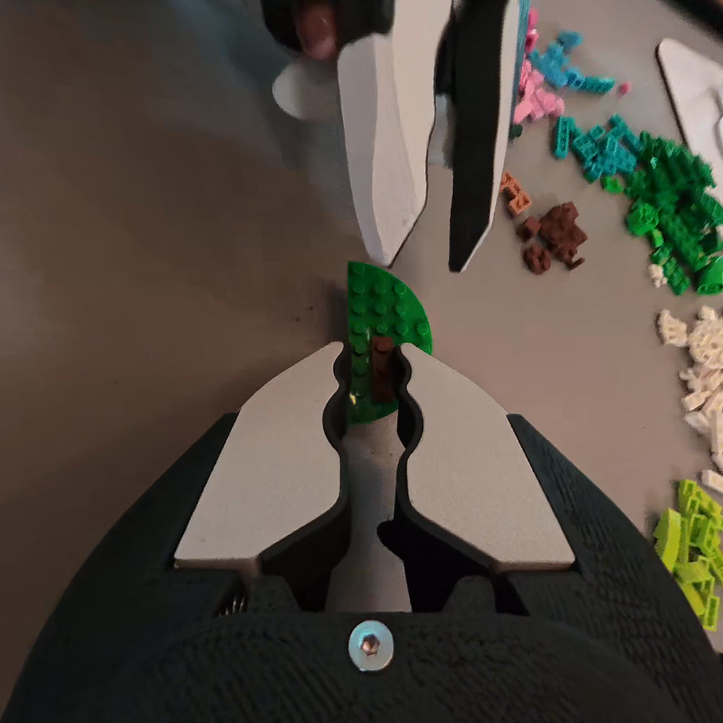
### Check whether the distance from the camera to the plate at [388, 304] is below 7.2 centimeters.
No.

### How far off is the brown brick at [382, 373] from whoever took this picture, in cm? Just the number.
13.8

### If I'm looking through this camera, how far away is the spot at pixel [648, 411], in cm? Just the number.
21.4

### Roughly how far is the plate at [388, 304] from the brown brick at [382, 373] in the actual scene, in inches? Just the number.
1.2

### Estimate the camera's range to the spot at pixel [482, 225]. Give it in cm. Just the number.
15.1

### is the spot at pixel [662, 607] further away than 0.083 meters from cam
No.

